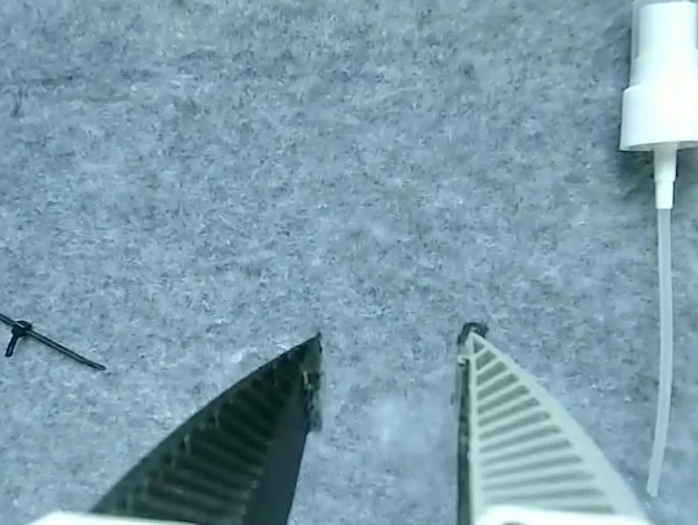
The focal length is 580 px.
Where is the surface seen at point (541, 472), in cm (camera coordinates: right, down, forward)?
(2.9, 3.1, 8.9)

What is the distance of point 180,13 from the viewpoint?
0.629ft

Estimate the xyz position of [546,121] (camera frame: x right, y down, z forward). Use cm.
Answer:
(6.0, -4.3, 18.0)

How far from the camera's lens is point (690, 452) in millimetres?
185

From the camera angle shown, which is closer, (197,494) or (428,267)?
(197,494)

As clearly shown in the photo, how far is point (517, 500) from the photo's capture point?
0.084 m

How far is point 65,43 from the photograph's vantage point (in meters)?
0.198

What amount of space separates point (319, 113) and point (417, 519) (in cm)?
13.9

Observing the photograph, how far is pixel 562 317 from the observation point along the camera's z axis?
18.6 centimetres

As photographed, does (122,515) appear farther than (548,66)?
No

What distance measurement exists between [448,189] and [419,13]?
54 mm

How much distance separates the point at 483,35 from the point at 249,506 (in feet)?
0.493

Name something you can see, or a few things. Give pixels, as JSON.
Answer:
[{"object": "black cable tie", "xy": [18, 332]}]

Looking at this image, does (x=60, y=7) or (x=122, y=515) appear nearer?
(x=122, y=515)

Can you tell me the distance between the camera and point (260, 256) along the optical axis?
0.197m

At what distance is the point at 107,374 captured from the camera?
0.209 m

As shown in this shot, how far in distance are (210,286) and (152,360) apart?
0.035 m

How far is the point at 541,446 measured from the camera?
94mm
